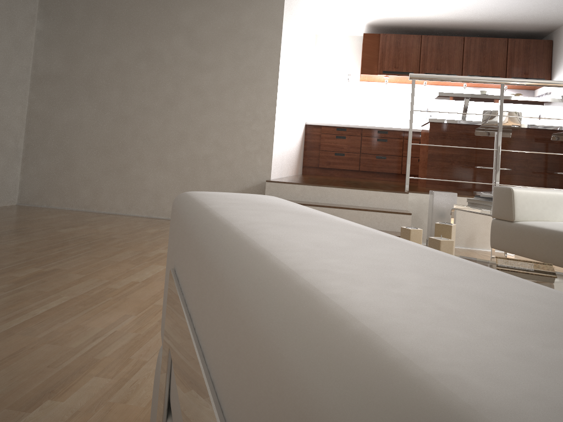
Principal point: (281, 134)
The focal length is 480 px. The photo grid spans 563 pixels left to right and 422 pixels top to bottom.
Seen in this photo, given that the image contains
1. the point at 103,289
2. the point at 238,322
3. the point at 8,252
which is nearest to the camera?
the point at 238,322

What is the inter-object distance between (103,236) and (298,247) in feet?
11.3

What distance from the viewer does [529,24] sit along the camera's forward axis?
6744 mm

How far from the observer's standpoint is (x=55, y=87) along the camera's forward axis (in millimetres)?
4760

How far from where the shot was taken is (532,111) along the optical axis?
7538 millimetres

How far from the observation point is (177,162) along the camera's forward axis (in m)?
4.54

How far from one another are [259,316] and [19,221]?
13.6ft

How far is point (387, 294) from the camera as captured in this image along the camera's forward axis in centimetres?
19

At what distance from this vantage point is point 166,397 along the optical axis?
0.47 metres

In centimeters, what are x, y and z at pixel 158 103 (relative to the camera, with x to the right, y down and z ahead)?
(-117, -30, 460)

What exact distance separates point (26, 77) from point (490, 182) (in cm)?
500

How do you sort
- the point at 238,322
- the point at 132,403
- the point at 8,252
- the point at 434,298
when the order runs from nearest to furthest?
the point at 434,298
the point at 238,322
the point at 132,403
the point at 8,252

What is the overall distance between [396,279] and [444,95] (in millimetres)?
5415

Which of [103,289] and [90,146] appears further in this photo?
[90,146]

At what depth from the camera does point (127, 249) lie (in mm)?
3017

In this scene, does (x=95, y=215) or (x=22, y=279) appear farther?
(x=95, y=215)

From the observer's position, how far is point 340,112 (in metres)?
7.95

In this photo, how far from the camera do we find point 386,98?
786 cm

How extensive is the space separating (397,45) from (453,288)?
24.3 feet

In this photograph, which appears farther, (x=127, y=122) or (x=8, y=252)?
(x=127, y=122)

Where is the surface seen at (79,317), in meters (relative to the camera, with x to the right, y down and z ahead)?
(-0.74, 0.67, 1.77)

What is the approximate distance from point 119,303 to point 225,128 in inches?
104

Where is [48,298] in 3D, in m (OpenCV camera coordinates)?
(-0.95, 0.67, 1.95)
